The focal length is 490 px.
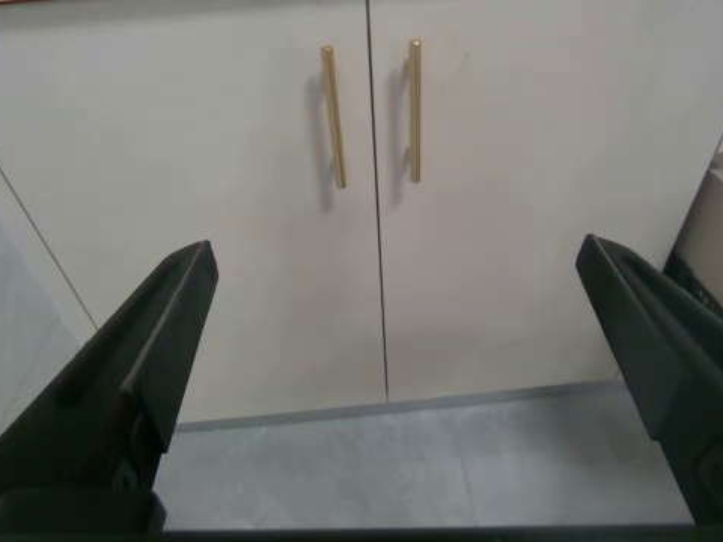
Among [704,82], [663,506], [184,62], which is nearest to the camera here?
[184,62]

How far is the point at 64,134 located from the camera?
46.8 centimetres

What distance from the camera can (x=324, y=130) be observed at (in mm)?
499

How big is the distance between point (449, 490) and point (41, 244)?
0.703 metres

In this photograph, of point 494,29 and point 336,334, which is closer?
point 494,29

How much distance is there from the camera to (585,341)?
77.1cm

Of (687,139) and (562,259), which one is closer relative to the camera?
(687,139)

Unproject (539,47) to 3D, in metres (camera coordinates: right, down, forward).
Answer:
(0.171, -0.214, 0.466)

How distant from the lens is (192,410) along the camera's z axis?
2.540 feet

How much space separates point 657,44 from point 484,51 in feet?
0.580

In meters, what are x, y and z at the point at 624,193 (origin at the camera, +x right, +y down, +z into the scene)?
(0.322, -0.095, 0.594)

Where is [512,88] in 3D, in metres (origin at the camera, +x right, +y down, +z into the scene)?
(0.152, -0.184, 0.490)

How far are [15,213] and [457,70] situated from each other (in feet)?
1.579

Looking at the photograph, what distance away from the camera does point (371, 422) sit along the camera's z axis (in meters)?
0.921

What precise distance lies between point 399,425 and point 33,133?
0.728m

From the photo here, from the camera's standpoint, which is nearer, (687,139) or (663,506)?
(687,139)

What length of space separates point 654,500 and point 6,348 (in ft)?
3.143

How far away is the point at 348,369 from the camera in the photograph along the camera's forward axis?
76.1cm

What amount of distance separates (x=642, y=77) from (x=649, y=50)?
2.7 cm

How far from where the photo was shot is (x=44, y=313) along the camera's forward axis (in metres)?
0.592

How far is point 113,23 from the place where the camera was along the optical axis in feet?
1.347

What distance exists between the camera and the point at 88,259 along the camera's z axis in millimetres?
565

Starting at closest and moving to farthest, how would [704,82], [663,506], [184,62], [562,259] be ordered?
[184,62], [704,82], [562,259], [663,506]
